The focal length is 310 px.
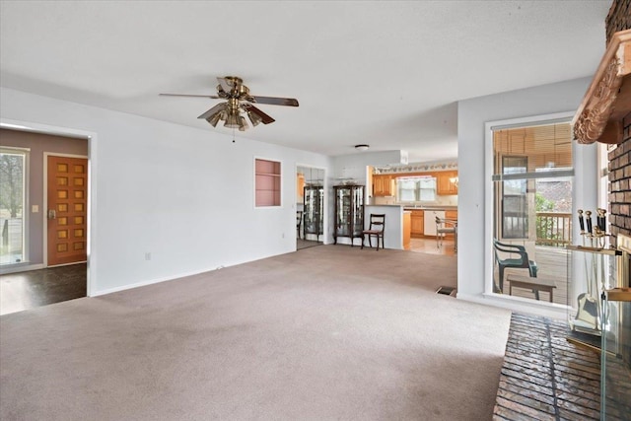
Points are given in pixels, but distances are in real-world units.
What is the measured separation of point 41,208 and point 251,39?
18.5ft

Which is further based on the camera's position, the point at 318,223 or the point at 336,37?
the point at 318,223

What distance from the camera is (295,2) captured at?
6.23 ft

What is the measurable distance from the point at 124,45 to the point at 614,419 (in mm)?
3599

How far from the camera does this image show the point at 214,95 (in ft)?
11.8

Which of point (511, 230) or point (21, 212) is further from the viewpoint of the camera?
point (21, 212)

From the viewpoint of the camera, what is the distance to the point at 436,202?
998 cm

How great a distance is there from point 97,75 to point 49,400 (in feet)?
8.97

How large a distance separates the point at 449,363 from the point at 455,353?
18 centimetres

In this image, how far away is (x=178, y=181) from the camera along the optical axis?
4949 mm

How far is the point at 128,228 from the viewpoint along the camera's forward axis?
4.36 m

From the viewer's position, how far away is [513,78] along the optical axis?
3096 mm

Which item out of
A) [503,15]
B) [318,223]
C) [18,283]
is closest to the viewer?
[503,15]

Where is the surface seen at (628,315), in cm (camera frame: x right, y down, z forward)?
(126, 42, 125)

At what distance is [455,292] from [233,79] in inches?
144

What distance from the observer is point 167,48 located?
247 cm

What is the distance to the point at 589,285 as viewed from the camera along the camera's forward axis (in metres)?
2.12

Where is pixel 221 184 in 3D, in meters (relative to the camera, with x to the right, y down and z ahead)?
(-1.70, -0.46, 5.61)

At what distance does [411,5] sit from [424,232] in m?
8.76

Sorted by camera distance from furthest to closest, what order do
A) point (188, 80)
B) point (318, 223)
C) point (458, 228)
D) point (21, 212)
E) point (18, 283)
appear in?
point (318, 223), point (21, 212), point (18, 283), point (458, 228), point (188, 80)

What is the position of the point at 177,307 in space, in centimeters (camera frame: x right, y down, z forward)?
(-158, 111, 357)

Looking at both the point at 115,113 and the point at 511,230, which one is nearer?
the point at 511,230

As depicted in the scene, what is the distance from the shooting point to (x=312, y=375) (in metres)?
2.19
